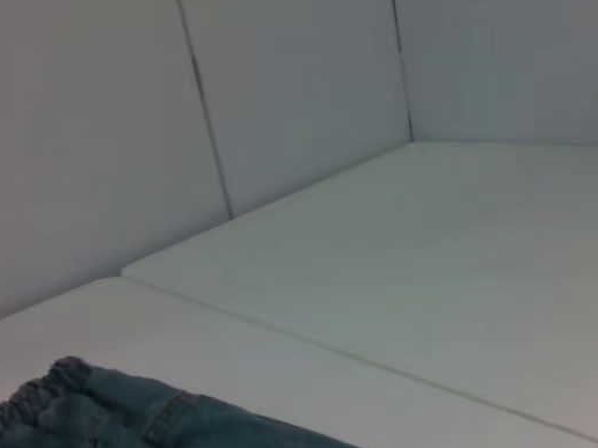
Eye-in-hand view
From the camera's viewpoint, the closer of the surface at (180, 366) and the surface at (450, 10) is the surface at (180, 366).
Comparing the surface at (38, 152) and the bench seen at (462, 288), the smaller distance from the camera belongs to the bench seen at (462, 288).
Seen from the camera, the surface at (56, 144) lies at a depth of 32.4 inches.
